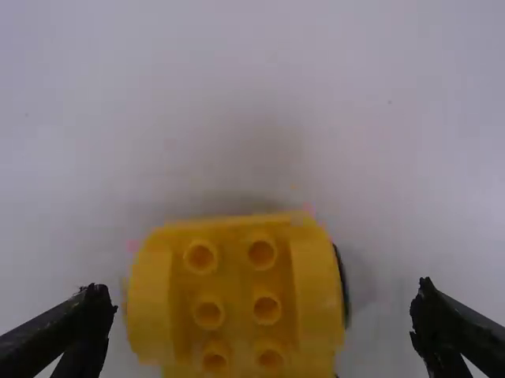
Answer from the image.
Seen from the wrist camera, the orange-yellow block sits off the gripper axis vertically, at 1 cm up.
